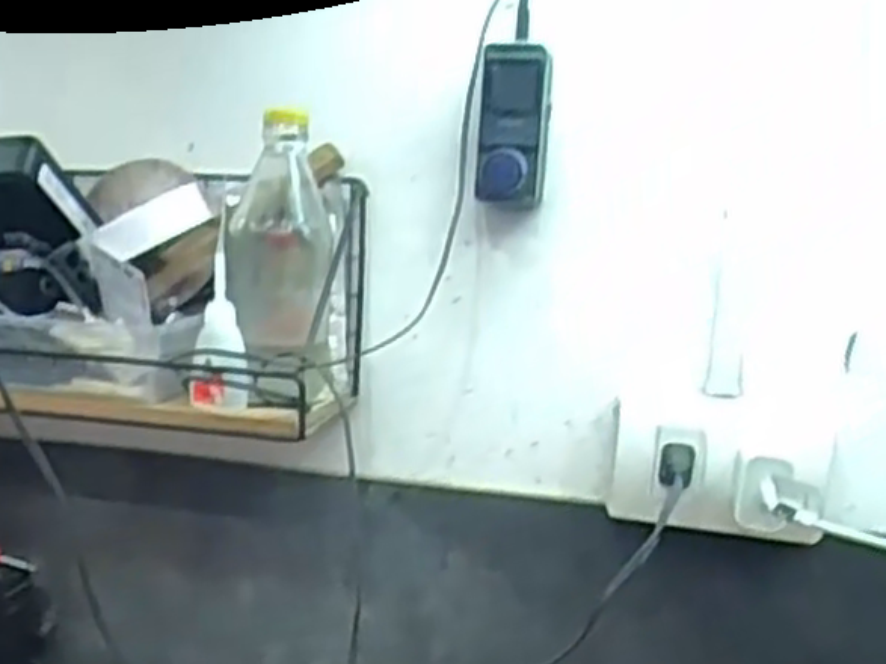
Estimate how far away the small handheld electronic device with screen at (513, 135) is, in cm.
65.9
